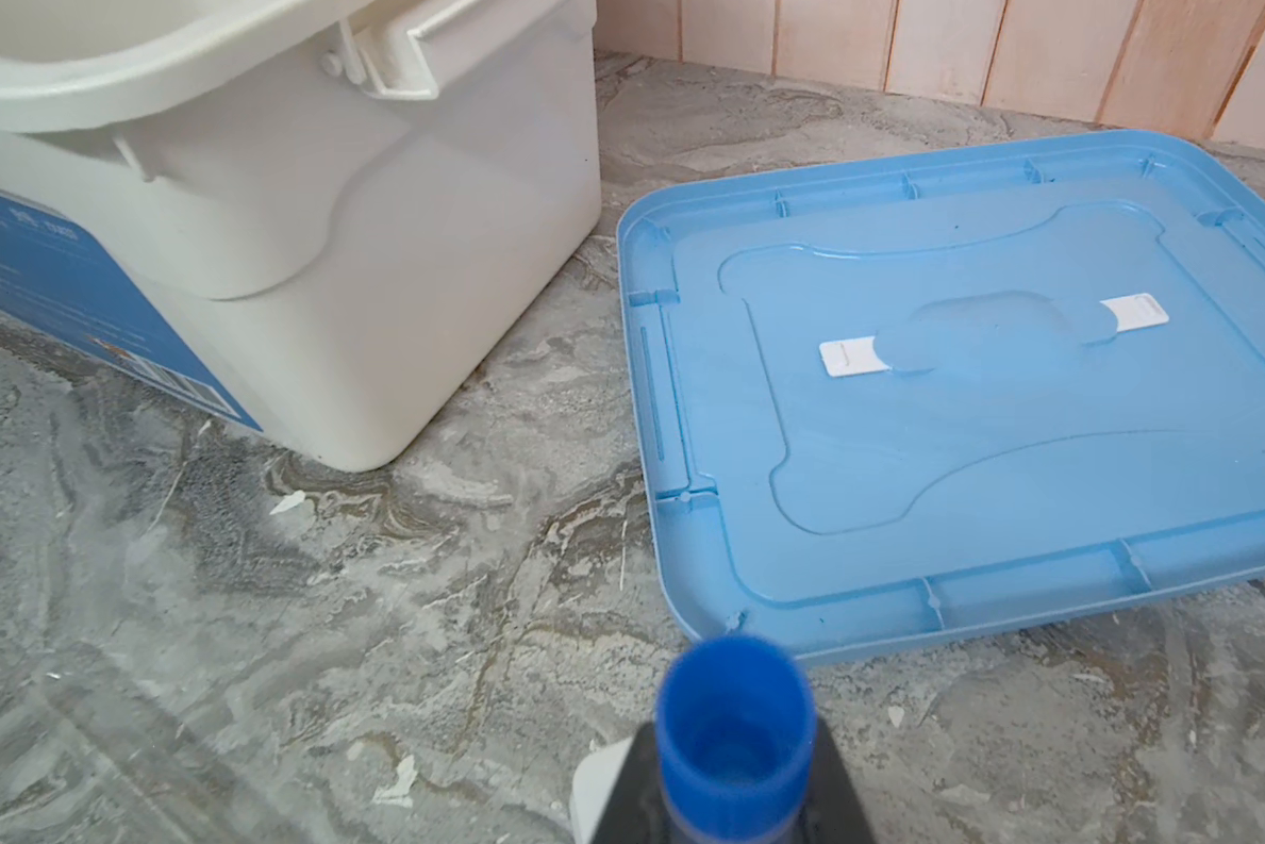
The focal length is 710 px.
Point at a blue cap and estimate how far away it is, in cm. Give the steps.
Location: (737, 720)
Endpoints: (656, 740), (813, 740)
Apparent span = 813 - 656 = 157 px
Physical span ~ 1.5 cm
Depth = focal length * physical span / apparent span = 710 * 1.5 / 157 = 6.8 cm
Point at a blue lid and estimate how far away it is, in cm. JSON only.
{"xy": [1021, 386], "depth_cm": 30.9}
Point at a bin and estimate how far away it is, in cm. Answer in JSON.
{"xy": [262, 147], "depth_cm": 18.4}
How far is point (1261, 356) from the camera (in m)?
0.317
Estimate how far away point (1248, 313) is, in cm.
33.6
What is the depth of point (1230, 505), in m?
0.269
